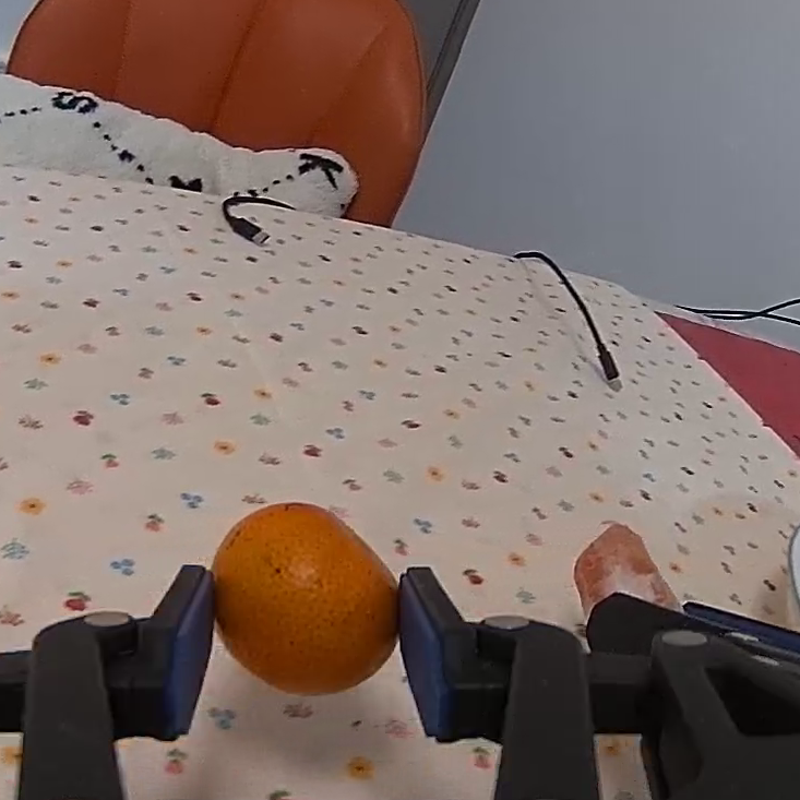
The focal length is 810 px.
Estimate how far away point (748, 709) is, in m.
0.08
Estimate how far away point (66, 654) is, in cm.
9.3
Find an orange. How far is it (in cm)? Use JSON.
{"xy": [305, 597], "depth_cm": 14.4}
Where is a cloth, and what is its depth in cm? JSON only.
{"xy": [1, 119], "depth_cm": 75.5}
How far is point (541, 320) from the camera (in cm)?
52.4
